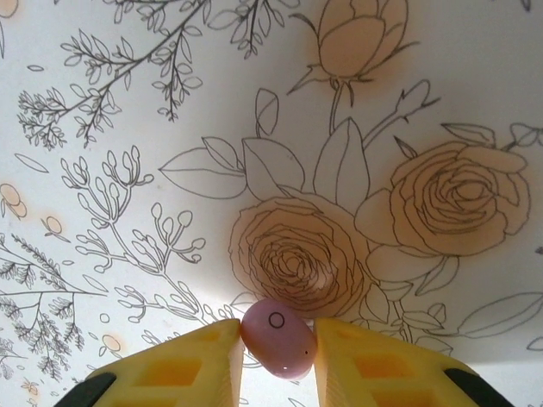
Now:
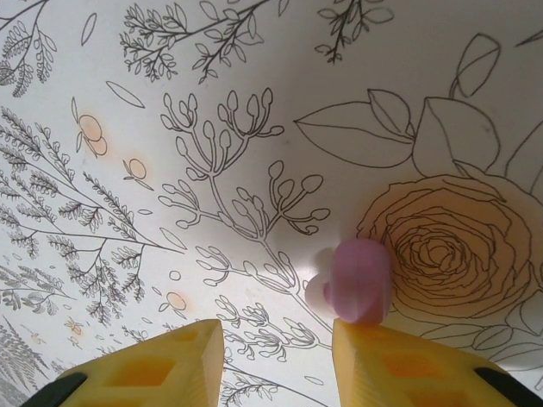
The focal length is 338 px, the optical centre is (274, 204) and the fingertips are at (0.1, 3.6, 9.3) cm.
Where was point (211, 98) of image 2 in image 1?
[96, 158]
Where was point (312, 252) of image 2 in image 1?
[202, 278]
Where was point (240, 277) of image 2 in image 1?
[155, 310]
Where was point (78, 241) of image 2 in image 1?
[19, 299]
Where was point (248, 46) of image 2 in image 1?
[112, 114]
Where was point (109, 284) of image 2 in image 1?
[53, 337]
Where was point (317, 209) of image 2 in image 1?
[195, 239]
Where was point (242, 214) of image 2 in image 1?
[142, 252]
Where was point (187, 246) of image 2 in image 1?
[107, 288]
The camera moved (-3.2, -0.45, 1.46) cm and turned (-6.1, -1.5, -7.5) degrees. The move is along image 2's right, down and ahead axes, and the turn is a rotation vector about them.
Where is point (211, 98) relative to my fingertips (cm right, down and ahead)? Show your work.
In image 1: (96, 158)
Lens distortion: small
Corrected for the turn = (96, 158) rotated by (6.1, 1.5, 7.5) degrees = (113, 99)
Parallax in x = 113 - 211 = -98 px
Pixels from centre = 113 - 274 = -161 px
Depth = (focal length × move right - pixels from centre × move ahead) / parallax = (338 × (-3.2) - (-161) × 1.46) / (-98) = (-1081.6 - (-235.06)) / (-98) = -846.54 / (-98) = 8.6 cm
Right of the camera = (x - centre x) × depth / focal length = (211 - 274) × 8.6 / 338 = -1.6 cm
Down from the camera = (y - centre y) × depth / focal length = (98 - 204) × 8.6 / 338 = -2.7 cm
From the fingertips = (right, down, depth) - fingertips = (-1.6, -2.7, 8.6) - (0.1, 3.6, 9.3) = (-1.7, -6.3, -0.7) cm
Between the fingers? no
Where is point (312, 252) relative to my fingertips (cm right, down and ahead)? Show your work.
In image 1: (202, 278)
Lens distortion: small
Corrected for the turn = (202, 278) rotated by (6.1, 1.5, 7.5) degrees = (206, 232)
Parallax in x = 206 - 312 = -106 px
Pixels from centre = 206 - 274 = -68 px
Depth = (focal length × move right - pixels from centre × move ahead) / parallax = (338 × (-3.2) - (-68) × 1.46) / (-106) = (-1081.6 - (-99.28)) / (-106) = -982.32 / (-106) = 9.3 cm
Right of the camera = (x - centre x) × depth / focal length = (312 - 274) × 9.3 / 338 = 1.0 cm
Down from the camera = (y - centre y) × depth / focal length = (252 - 204) × 9.3 / 338 = 1.3 cm
From the fingertips = (right, down, depth) - fingertips = (1.0, 1.3, 9.3) - (0.1, 3.6, 9.3) = (0.9, -2.3, 0.0) cm
Between the fingers? no
